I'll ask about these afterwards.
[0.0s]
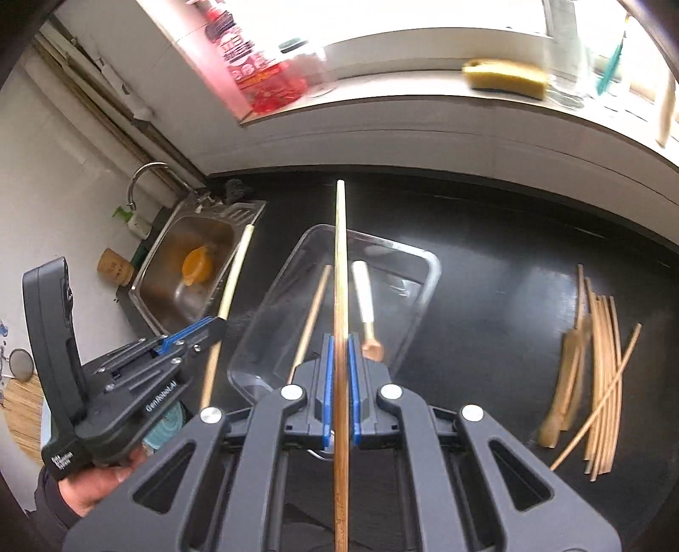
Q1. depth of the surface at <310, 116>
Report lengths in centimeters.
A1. 35.4 centimeters.

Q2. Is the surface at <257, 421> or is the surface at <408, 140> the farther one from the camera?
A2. The surface at <408, 140>.

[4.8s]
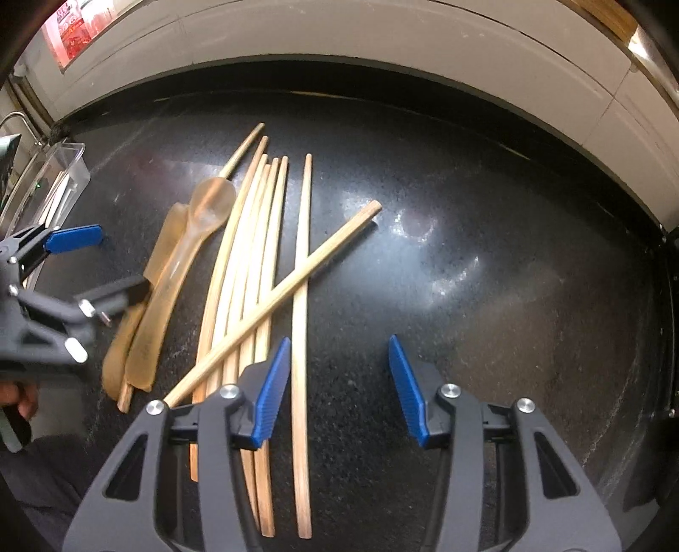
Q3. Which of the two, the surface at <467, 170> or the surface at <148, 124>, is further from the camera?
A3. The surface at <148, 124>.

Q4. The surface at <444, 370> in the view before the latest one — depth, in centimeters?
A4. 27.4 centimeters.

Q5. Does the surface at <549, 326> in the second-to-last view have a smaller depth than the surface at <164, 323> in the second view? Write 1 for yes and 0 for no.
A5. 0

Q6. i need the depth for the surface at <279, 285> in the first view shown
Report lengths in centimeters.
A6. 36.6 centimeters.

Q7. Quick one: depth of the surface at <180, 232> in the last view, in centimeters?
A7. 15.0 centimeters.

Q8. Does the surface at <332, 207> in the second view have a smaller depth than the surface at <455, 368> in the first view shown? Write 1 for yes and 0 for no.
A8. 1

